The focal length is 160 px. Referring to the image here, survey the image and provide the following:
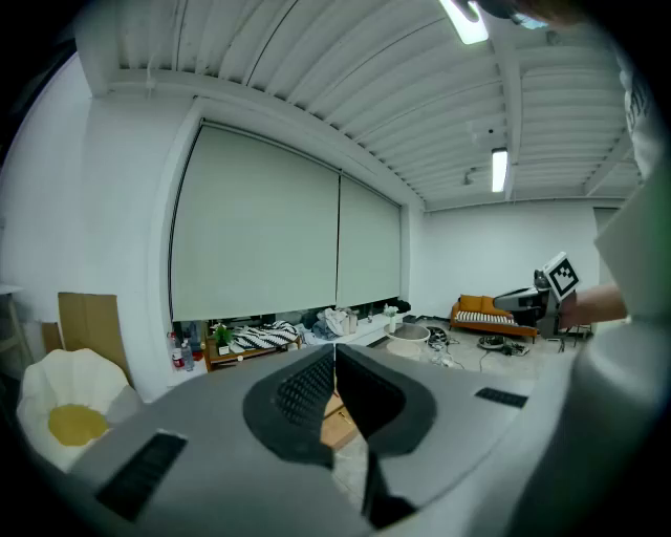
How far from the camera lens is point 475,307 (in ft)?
8.635

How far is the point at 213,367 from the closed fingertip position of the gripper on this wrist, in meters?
1.414

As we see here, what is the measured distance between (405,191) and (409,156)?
89.3 cm

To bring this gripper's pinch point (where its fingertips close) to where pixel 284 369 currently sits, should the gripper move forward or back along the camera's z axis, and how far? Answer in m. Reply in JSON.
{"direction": "back", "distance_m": 0.036}

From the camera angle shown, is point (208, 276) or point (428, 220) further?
point (428, 220)

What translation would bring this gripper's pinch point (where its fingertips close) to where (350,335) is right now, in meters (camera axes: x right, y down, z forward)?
(0.195, 0.795, 1.829)

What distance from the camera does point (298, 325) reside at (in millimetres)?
1795

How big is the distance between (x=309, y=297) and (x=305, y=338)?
17.72 inches

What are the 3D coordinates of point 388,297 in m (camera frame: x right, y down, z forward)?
(1.004, 0.534, 2.868)

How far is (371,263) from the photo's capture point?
2.502 m

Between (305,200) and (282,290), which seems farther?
(305,200)

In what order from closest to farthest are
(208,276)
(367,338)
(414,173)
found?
(208,276) < (367,338) < (414,173)

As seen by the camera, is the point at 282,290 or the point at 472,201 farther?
the point at 472,201

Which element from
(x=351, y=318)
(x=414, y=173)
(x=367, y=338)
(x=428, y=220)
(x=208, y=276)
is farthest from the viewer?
(x=428, y=220)

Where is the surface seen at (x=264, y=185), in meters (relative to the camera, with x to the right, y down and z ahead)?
(-0.691, -0.829, 1.389)

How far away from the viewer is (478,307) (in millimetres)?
2583

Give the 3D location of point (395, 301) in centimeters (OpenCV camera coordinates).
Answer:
(118.5, 63.6, 294.5)

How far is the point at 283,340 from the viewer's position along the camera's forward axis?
1.028 metres

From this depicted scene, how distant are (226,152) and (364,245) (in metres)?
2.060

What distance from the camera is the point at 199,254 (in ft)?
3.495

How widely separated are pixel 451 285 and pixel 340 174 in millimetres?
3377

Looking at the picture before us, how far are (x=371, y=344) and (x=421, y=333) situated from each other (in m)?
0.793

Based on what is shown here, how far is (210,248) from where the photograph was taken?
1118mm

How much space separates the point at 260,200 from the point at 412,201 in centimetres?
302.2

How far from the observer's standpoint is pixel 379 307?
287.2 centimetres

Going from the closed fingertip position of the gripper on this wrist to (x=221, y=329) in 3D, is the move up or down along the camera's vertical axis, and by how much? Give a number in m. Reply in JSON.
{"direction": "down", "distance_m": 0.343}

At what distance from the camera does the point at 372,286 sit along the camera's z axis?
8.325 ft
